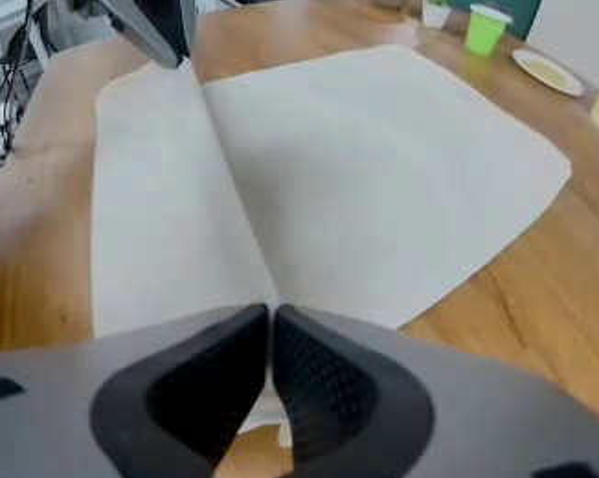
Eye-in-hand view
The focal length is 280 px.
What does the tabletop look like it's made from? It looks like wood, with a warm brown grain.
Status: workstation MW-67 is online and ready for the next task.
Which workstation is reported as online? The workstation reported as online is MW-67.
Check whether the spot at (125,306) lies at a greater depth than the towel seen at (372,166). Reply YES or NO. NO
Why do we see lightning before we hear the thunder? Light travels much faster than sound, so the flash reaches us first.
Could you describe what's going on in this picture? Two gripper tools are holding a large pale sheet of fabric over a wooden table, with part of it folded over. Near the far edge of the table there are a few small items, including a bright green cup and a white plate.
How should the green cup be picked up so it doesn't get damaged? Grip it gently around its sides and keep it upright, in case it is flimsy or has something in it.
